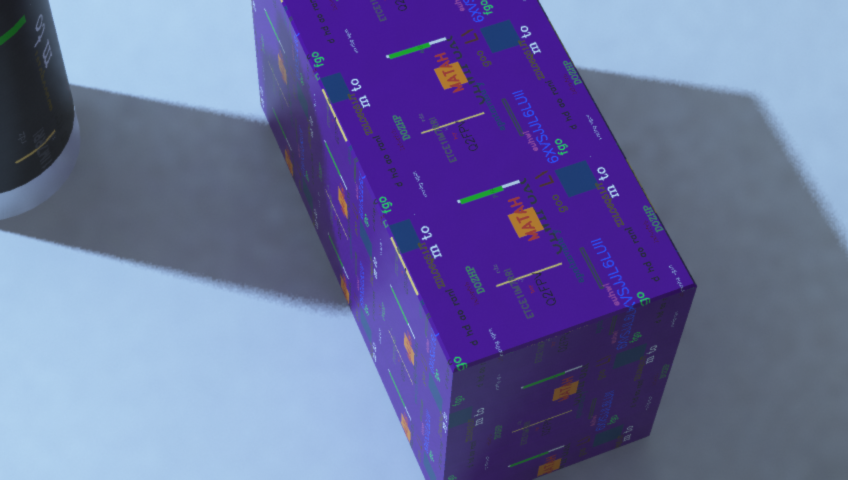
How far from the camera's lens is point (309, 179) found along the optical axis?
56.4cm

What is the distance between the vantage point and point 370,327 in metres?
0.55

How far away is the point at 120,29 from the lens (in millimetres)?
625

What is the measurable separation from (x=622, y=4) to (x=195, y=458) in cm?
22.7

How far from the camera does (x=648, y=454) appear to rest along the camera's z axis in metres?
0.55

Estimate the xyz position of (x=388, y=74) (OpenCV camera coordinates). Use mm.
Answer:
(-10, -46, 501)

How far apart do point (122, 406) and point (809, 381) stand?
21.5cm

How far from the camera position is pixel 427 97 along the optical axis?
497mm

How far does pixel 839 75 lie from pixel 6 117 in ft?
0.93

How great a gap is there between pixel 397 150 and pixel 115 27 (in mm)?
178

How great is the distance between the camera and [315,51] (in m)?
0.50

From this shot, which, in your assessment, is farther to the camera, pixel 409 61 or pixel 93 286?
pixel 93 286

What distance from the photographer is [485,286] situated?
46.6 cm

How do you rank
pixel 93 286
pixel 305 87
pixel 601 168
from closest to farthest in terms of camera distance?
pixel 601 168, pixel 305 87, pixel 93 286

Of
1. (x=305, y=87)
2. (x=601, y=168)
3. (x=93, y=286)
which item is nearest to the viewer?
(x=601, y=168)

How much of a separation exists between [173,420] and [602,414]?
0.13 meters

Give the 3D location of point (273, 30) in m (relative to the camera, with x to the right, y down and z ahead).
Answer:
(-0.046, -0.064, 0.540)

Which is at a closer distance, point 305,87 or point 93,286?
point 305,87

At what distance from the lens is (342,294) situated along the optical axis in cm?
57.3

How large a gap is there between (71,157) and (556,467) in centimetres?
19.1

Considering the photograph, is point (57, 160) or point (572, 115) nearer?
point (572, 115)

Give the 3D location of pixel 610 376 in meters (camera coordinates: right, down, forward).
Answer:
(0.052, 0.038, 0.497)

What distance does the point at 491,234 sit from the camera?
0.47m
